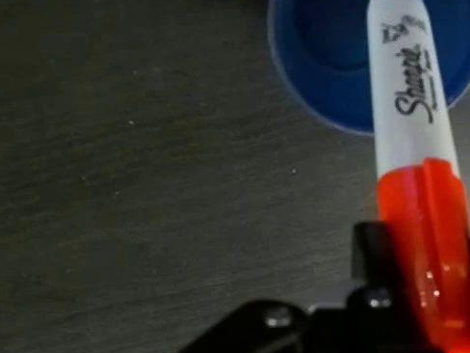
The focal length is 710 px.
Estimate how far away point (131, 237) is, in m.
0.33
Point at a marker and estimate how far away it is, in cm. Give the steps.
Pixel: (423, 203)
Edges: (378, 182), (458, 174)
Apparent size = √((458 − 378)² + (182 − 174)²) = 80 px
Real size ≈ 2.0 cm
Depth = focal length × real size ÷ apparent size = 710 × 2.0 ÷ 80 = 17.8 cm
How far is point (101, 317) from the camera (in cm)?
34.4
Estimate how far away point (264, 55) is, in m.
0.31
